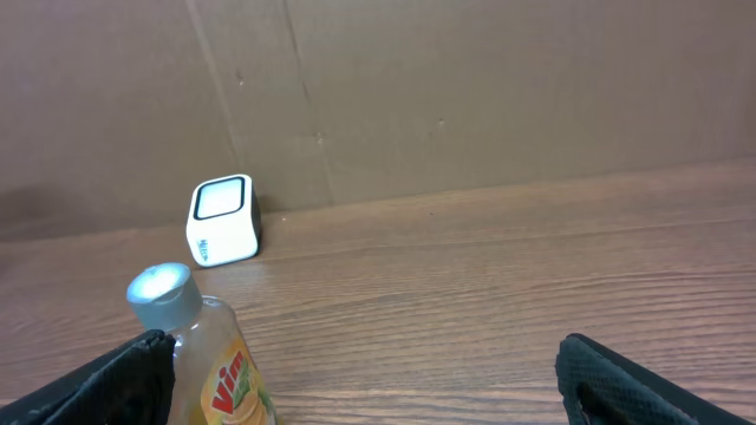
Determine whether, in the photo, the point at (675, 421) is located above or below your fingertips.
below
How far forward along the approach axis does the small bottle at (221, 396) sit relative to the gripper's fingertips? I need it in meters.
0.08 m
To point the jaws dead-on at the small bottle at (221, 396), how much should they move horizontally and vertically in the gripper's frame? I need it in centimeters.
left 9 cm / down 11 cm
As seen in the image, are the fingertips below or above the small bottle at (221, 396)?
above
